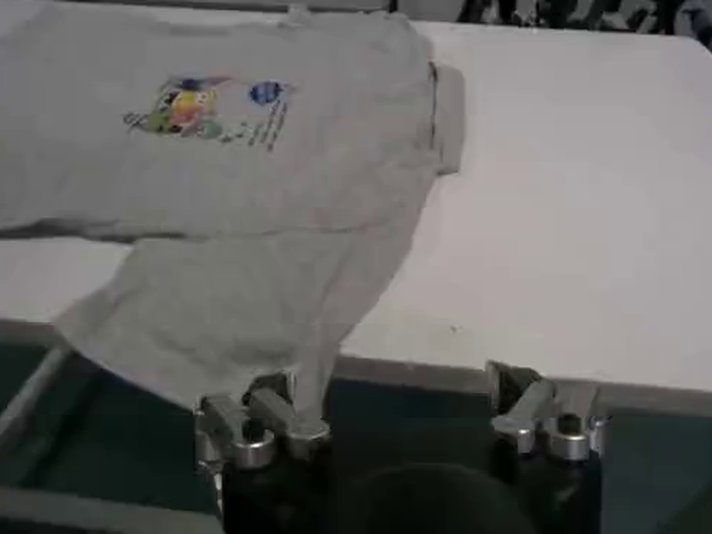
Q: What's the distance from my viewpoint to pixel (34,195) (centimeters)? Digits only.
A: 39.6
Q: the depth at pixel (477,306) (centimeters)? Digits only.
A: 29.9
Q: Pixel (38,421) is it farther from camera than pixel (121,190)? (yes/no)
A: Yes
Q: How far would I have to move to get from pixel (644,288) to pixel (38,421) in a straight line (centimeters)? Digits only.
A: 125.0
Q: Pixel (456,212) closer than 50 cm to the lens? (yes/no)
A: Yes
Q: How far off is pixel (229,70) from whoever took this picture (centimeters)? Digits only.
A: 57.5
